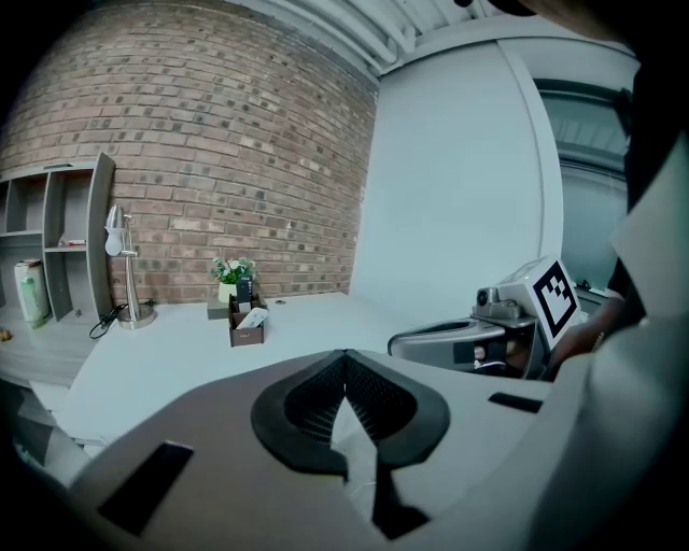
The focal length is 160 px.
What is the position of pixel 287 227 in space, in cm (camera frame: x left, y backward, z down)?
(28.8, -82.2, -23.8)

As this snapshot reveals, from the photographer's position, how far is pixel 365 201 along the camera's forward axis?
1124 mm

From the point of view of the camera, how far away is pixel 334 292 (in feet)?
3.769

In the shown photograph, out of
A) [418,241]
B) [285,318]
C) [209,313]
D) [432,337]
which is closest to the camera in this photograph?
[432,337]

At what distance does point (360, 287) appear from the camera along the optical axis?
1.166 meters

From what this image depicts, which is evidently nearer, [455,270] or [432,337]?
[432,337]

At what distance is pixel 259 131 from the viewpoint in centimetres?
58.8

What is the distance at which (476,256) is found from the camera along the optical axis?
2.081ft

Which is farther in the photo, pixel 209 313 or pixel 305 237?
pixel 305 237

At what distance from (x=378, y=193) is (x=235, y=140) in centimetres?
89.4

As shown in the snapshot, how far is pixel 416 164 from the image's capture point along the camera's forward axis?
832 millimetres

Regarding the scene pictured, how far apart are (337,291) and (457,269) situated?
770 millimetres

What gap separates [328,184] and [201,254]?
2.552ft

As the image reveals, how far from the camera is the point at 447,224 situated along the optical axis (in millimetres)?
732

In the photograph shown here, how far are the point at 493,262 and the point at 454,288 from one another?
0.731 feet

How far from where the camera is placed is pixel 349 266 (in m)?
1.193

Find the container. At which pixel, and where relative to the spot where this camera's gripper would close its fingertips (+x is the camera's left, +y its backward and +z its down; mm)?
(247, 327), offset (293, -323, 113)

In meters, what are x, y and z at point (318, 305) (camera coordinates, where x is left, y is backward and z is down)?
(0.133, -0.870, 0.179)
